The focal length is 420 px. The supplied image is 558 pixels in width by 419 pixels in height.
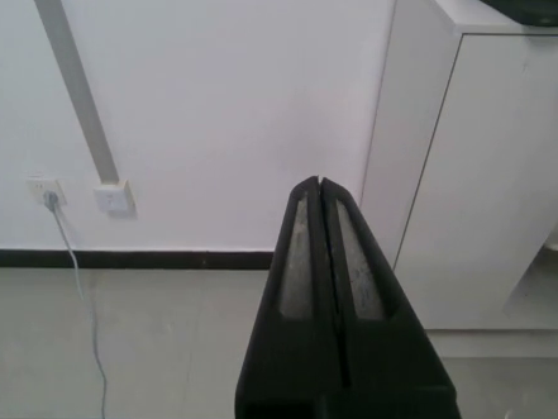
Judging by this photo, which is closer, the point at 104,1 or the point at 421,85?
the point at 421,85

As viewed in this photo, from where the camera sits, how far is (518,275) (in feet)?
2.288

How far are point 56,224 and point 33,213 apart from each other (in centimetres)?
5.3

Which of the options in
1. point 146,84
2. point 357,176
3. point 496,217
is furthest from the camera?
point 357,176

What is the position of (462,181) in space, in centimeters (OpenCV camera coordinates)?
(24.5, -3.7, 54.7)

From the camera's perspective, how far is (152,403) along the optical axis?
843 millimetres

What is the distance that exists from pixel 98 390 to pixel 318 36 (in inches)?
32.15

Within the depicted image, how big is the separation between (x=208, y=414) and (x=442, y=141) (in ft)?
2.211

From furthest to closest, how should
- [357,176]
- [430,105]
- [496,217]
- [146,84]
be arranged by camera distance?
[357,176] > [146,84] > [496,217] > [430,105]

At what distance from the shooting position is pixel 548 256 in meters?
0.928

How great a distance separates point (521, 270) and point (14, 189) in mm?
1008

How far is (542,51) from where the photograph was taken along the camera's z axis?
42.5cm

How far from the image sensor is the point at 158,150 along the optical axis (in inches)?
32.27

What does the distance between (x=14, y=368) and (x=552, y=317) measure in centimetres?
114.0

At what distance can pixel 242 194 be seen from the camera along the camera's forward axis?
2.962ft

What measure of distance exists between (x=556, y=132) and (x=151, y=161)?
690 millimetres

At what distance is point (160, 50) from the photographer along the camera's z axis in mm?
686

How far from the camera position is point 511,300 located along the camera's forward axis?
33.83 inches

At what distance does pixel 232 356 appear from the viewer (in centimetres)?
90.9

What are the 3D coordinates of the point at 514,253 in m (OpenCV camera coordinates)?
(0.381, 0.072, 0.659)

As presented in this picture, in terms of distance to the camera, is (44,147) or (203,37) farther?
(44,147)

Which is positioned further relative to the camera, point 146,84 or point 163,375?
point 163,375

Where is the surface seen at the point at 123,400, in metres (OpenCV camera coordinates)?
(-0.321, 0.393, 0.844)
